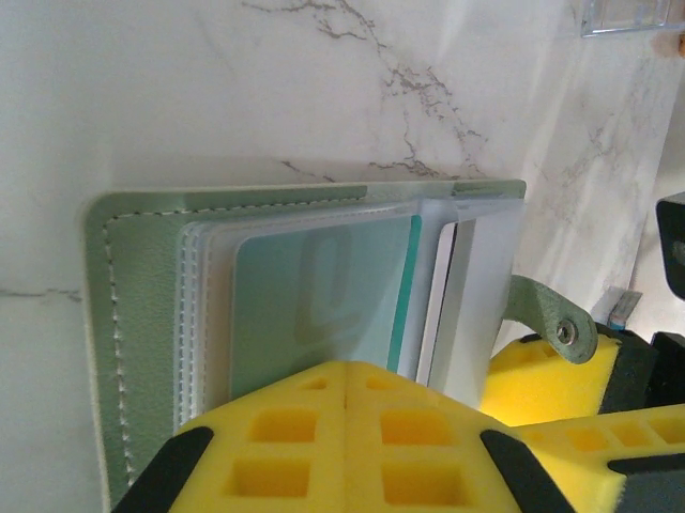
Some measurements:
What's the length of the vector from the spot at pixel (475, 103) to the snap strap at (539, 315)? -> 90 mm
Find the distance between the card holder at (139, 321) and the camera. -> 68 mm
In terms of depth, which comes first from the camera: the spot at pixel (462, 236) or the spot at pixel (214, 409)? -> the spot at pixel (214, 409)
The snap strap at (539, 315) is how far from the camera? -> 171 mm
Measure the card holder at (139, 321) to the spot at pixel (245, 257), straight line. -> 20 mm
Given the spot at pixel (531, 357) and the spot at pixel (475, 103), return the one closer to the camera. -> the spot at pixel (475, 103)
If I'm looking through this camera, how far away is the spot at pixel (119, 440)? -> 72 mm
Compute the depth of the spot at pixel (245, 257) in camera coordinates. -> 69 mm
